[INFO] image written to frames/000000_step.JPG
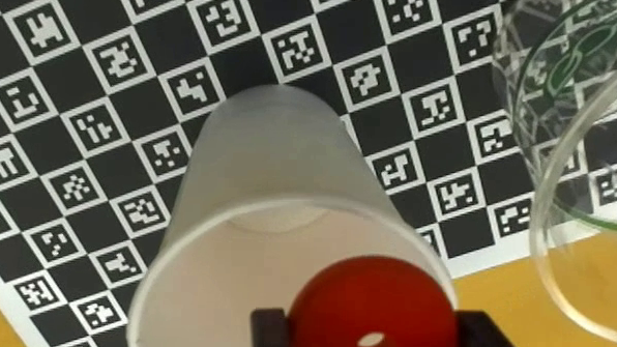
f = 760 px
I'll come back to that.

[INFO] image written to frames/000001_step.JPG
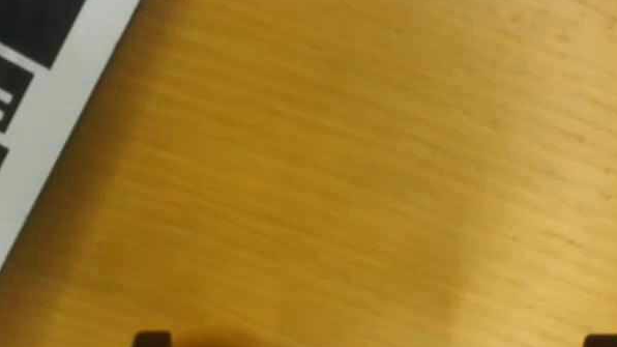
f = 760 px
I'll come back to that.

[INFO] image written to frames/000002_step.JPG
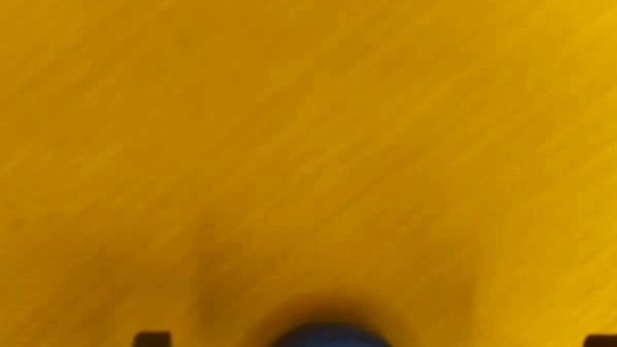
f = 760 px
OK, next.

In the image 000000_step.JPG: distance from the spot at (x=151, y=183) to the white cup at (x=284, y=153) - 10.8 cm
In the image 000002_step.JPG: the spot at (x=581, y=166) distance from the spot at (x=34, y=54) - 12.5 cm
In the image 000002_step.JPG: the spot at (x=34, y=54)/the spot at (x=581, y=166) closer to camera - The spot at (x=34, y=54)
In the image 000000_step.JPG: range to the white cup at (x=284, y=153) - 20.3 cm
